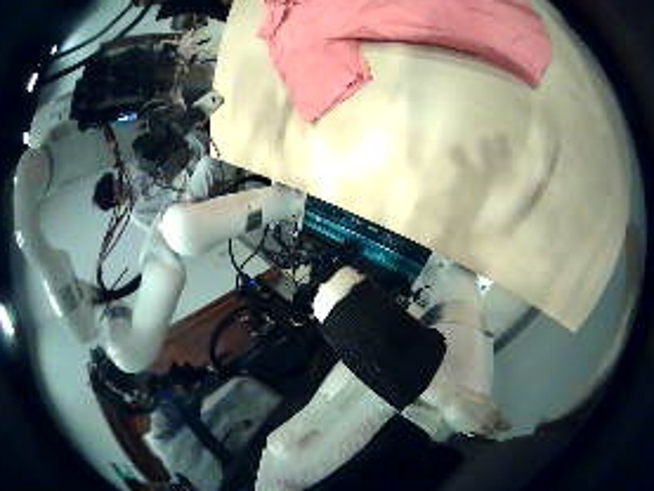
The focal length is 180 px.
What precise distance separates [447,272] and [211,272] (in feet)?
6.468

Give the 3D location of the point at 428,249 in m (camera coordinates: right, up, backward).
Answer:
(0.204, -0.010, -0.333)

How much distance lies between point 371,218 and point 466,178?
0.173m

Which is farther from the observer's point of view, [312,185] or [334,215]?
[334,215]

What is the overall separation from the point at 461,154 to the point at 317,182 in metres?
0.269

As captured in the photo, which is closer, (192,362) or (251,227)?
(251,227)

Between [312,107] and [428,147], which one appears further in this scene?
[312,107]

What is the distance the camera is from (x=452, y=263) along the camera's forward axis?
11.63 inches

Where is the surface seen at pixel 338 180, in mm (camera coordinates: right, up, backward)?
(24, 125, -331)

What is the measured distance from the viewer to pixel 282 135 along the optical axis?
14.11 inches

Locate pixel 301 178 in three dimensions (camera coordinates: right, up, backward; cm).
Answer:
(-5.8, 15.1, -38.0)

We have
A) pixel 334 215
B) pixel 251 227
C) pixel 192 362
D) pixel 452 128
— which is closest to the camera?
pixel 452 128

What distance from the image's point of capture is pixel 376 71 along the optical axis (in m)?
0.202

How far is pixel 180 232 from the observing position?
0.811 ft

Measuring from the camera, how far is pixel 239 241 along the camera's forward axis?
2.098m

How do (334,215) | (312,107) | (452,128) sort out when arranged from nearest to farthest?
1. (452,128)
2. (312,107)
3. (334,215)

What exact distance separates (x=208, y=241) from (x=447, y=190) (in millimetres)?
414

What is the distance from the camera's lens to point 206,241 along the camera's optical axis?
11.29 inches

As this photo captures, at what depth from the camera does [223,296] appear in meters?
1.478

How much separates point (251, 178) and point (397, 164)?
2.179ft

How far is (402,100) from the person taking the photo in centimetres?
20.7

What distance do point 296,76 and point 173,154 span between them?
295 mm

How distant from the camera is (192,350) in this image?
41.55 inches
